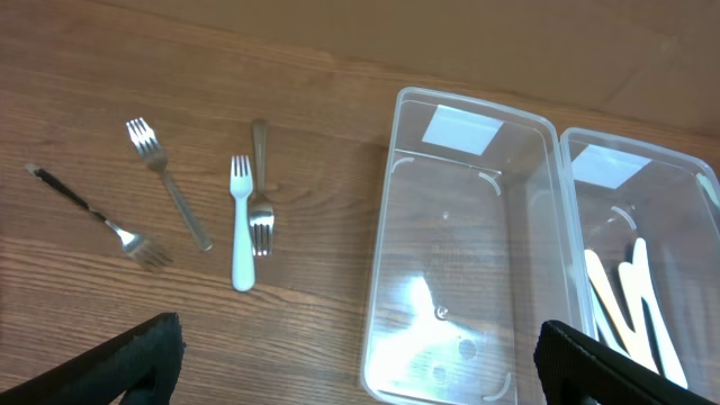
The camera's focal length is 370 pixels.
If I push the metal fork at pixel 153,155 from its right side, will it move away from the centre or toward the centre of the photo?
away from the centre

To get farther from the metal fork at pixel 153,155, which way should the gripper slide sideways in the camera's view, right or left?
right

